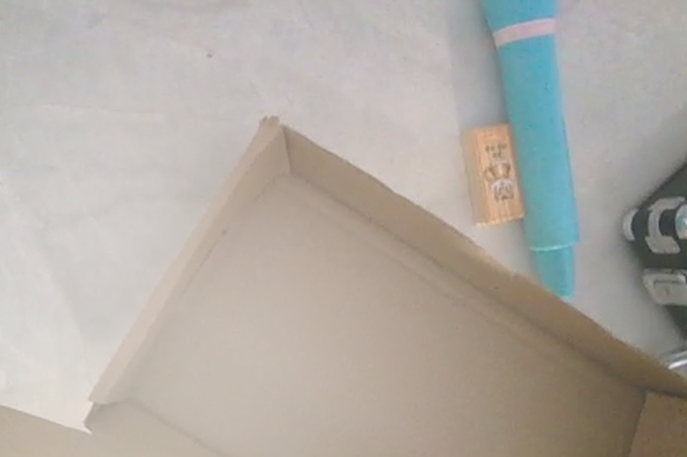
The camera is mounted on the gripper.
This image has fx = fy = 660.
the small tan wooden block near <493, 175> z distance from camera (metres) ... 0.411
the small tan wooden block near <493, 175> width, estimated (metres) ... 0.032
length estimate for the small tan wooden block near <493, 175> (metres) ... 0.061
